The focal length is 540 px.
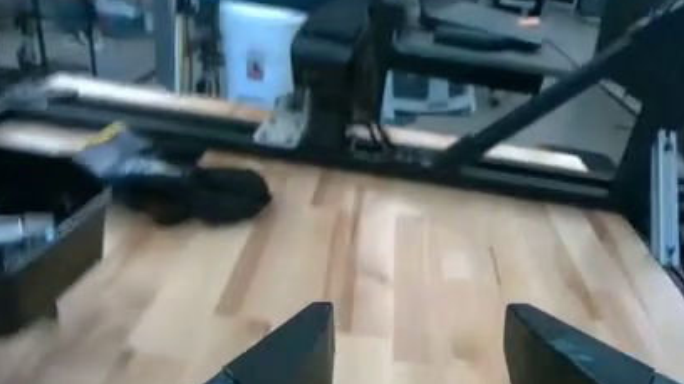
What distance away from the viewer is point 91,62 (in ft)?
10.64

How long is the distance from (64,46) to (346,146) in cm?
328.5

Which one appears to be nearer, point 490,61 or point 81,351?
point 81,351

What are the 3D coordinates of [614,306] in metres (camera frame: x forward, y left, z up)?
(0.454, -0.238, -0.099)

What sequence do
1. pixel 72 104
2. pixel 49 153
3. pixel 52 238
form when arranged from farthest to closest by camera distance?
pixel 72 104, pixel 49 153, pixel 52 238

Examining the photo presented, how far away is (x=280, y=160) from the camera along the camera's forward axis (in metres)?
0.64

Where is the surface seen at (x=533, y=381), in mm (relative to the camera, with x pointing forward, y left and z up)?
(87, -32, -32)

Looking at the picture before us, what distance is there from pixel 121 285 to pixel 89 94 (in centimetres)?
41.7

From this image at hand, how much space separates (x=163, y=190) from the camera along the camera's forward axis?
0.49 metres

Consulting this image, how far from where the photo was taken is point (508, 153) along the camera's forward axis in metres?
0.73

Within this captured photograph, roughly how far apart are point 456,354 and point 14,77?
10.939 ft

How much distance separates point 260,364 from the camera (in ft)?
0.25

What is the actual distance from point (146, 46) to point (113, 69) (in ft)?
0.84

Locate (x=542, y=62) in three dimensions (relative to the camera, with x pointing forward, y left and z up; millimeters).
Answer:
(1074, -398, 255)

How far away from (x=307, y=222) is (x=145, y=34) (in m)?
2.95

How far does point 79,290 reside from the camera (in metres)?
0.39

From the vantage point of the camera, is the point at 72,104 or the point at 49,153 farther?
the point at 72,104

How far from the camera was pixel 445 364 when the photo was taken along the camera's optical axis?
367 millimetres

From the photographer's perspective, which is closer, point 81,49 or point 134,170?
point 134,170

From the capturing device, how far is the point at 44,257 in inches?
9.64

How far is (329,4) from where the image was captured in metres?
0.60

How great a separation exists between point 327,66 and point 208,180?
171 millimetres

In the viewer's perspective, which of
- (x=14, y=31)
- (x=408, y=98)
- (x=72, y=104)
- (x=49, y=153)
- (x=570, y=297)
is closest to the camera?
(x=49, y=153)
